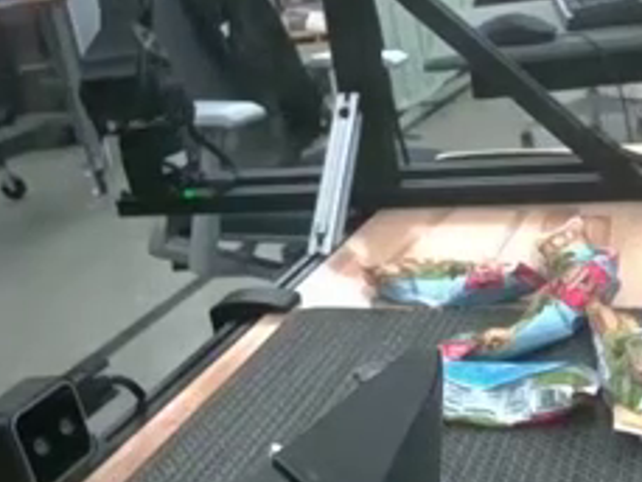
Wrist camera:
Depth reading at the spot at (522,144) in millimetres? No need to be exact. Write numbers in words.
Eight hundred sixty-nine millimetres
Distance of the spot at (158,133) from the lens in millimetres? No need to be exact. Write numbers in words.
Nine hundred fifty-six millimetres
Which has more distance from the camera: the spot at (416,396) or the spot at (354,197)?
The spot at (354,197)
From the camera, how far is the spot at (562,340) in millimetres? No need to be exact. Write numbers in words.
Five hundred fifteen millimetres
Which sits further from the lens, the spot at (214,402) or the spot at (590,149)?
The spot at (590,149)
